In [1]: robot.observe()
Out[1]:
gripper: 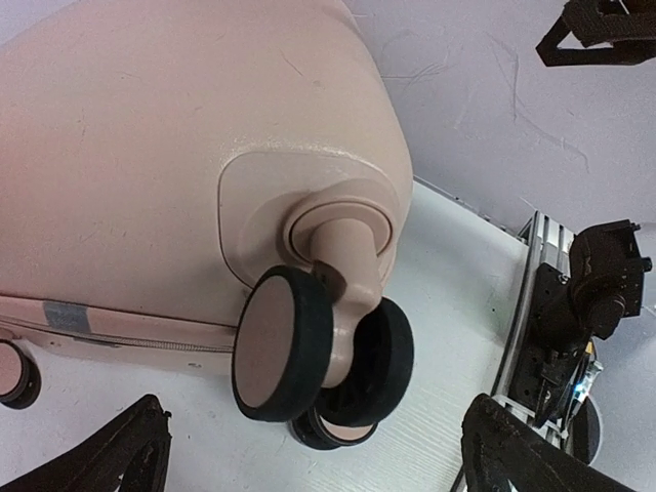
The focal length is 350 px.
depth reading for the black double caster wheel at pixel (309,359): 10.5 cm.
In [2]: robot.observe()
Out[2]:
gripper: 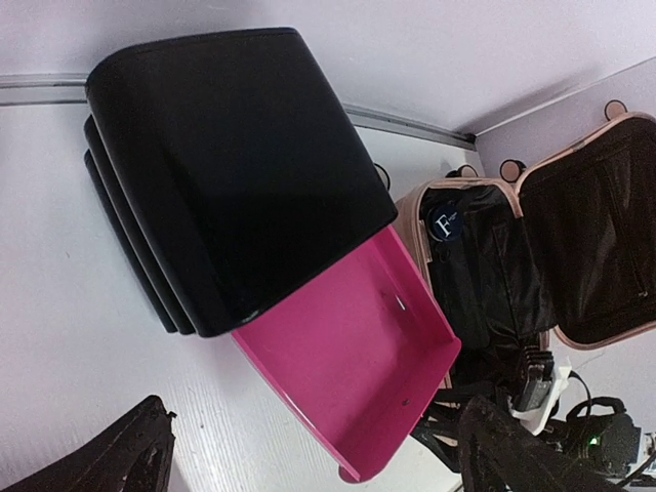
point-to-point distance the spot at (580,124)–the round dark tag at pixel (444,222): 46.0 cm.
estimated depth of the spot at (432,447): 26.4 cm.
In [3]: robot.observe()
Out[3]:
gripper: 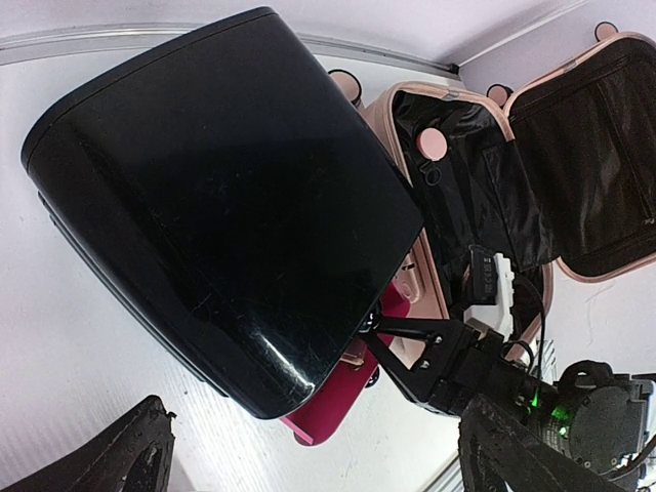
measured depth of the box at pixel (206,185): 15.4 cm.
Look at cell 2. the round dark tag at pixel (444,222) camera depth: 56.9 cm.
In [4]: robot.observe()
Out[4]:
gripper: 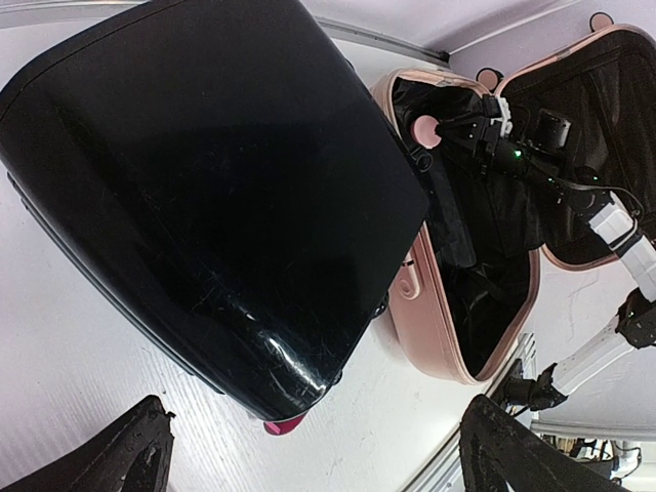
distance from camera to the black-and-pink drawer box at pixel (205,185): 12.7 cm.
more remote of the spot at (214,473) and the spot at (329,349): The spot at (214,473).
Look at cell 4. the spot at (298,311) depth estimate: 14.5 cm.
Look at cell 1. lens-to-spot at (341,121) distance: 13.9 cm.
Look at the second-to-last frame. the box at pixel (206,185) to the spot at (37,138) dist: 8.5 cm.
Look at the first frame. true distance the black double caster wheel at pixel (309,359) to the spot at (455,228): 37.8 cm.
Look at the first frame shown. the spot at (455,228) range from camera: 43.3 cm.
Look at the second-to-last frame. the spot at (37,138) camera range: 11.5 cm.
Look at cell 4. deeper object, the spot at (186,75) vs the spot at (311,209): The spot at (311,209).
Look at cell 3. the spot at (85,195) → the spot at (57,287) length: 18.5 cm.
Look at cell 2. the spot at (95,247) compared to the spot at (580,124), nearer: The spot at (95,247).
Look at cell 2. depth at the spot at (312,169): 23.8 cm.
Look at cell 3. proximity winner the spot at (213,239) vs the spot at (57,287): The spot at (213,239).
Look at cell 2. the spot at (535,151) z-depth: 71.9 cm.
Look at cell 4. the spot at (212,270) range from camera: 12.5 cm.
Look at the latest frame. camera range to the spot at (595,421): 67.0 cm.
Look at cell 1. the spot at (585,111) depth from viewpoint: 32.4 cm.
